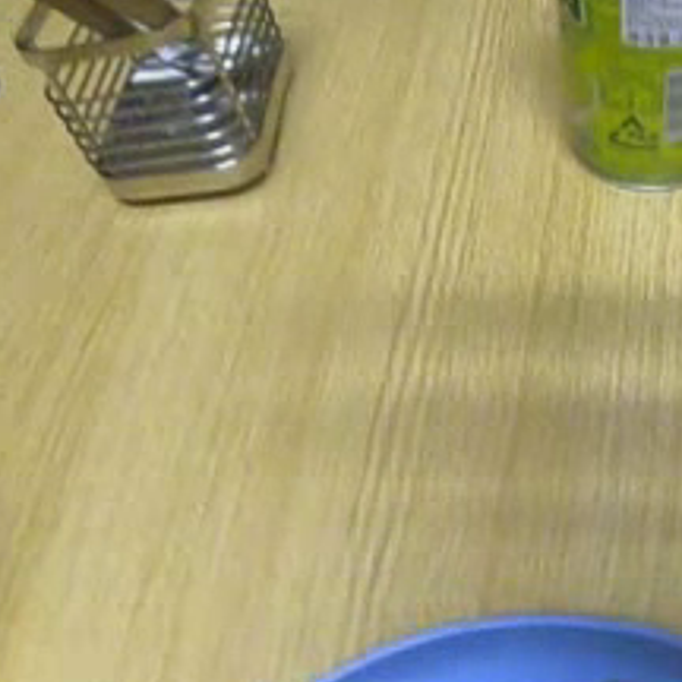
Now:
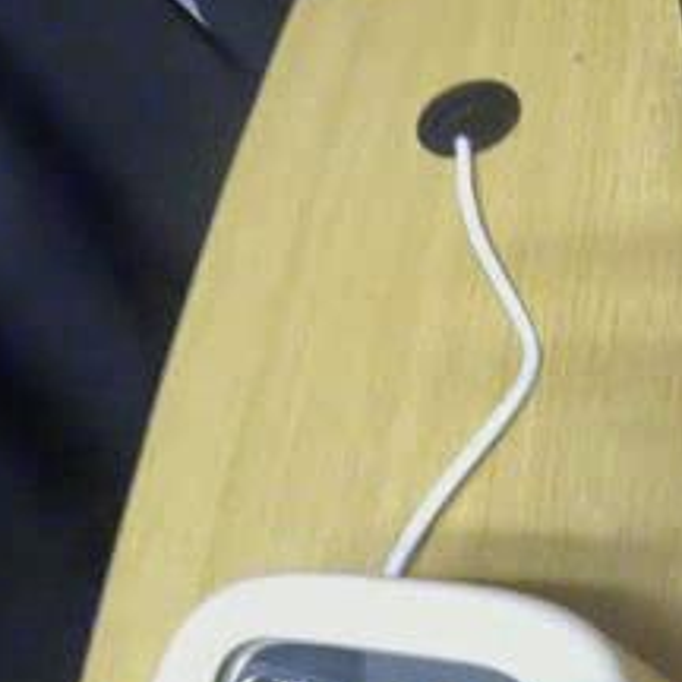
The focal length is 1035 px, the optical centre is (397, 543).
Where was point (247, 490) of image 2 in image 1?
out of view
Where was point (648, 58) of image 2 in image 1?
hidden
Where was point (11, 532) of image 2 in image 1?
out of view
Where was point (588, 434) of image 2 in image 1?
out of view
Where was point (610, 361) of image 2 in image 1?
out of view
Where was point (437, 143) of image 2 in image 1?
out of view
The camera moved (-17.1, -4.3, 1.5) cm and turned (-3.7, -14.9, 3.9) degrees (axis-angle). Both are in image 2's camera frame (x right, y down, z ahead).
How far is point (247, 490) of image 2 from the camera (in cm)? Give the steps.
Match in image 1: out of view, so can't triangulate
Depth ≈ 47.7 cm
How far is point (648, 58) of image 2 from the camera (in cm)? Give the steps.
Match in image 1: hidden, so can't triangulate
Depth ≈ 46.3 cm
